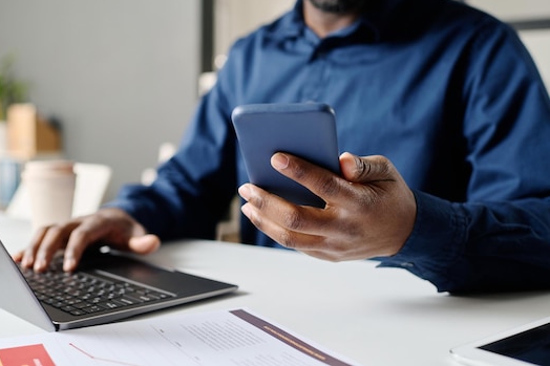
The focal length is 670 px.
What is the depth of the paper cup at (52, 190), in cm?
114.1
